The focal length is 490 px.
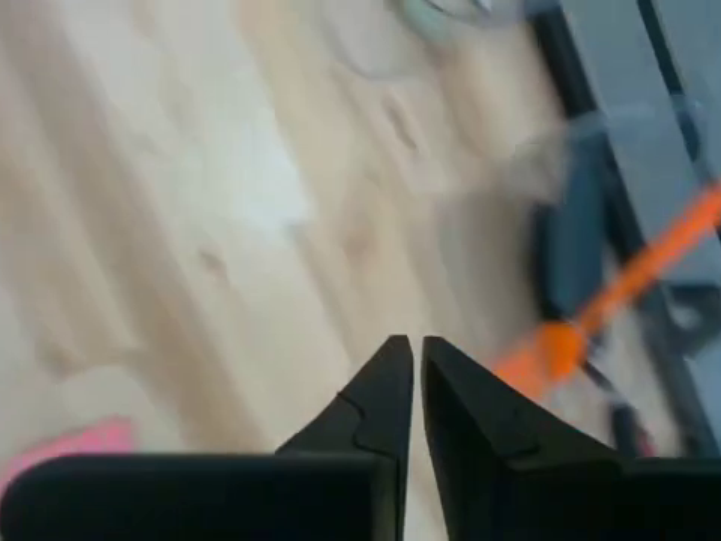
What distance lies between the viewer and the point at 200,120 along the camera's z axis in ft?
0.978

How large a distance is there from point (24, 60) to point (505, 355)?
355 millimetres

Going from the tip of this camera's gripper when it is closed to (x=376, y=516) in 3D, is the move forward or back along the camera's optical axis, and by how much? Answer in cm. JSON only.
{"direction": "back", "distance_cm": 7.5}

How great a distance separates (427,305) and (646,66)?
311 mm

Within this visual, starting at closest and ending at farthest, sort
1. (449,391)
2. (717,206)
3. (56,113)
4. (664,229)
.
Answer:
(449,391), (56,113), (717,206), (664,229)

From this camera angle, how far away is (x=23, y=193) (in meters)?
0.265

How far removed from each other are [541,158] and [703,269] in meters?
0.200

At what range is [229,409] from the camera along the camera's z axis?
296 millimetres

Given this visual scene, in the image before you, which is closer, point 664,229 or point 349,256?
point 349,256

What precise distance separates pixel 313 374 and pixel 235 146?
152 millimetres

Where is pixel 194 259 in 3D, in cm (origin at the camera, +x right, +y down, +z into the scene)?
(-9.9, -0.7, 29.3)

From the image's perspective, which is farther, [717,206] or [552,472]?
[717,206]

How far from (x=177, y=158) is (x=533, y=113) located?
27.2 centimetres

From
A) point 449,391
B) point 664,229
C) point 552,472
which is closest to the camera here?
point 552,472

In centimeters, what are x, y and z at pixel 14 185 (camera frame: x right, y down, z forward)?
(-18.5, -4.5, 26.3)

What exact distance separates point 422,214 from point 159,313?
18.5 cm

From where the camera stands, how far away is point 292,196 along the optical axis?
0.316 metres

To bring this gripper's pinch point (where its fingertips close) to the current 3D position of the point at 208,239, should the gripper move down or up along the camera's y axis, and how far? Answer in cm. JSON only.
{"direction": "up", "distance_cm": 3.7}

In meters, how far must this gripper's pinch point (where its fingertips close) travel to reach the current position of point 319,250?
0.218

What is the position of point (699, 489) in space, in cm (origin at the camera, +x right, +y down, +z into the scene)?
(2.4, 1.5, 3.3)

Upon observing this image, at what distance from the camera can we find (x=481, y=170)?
36.7 centimetres

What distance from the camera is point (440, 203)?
353mm

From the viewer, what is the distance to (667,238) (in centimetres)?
33.1

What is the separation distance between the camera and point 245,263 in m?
0.304

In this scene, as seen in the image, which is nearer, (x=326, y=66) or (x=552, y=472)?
(x=552, y=472)

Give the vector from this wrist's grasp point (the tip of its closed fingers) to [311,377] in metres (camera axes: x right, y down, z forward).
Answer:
(-0.044, 0.050, 0.205)

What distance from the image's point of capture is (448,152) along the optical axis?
0.358 meters
